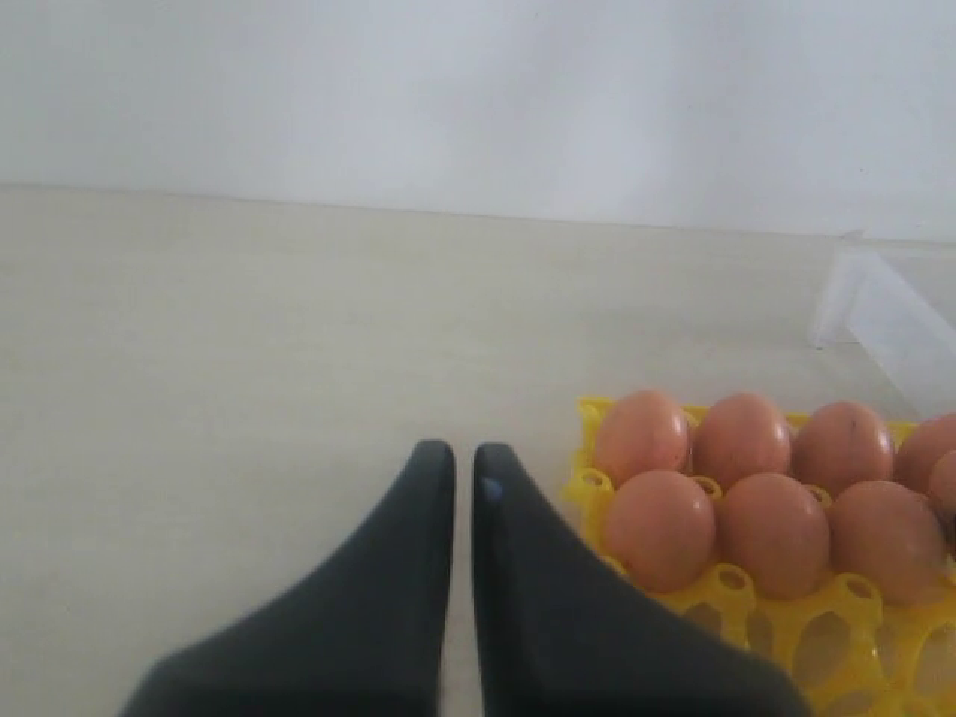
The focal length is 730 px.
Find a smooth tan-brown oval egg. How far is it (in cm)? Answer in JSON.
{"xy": [643, 436], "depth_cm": 33.5}
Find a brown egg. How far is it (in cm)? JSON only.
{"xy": [662, 526], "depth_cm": 29.2}
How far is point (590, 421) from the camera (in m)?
0.377
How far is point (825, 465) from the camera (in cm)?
34.1
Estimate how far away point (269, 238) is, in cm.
62.0
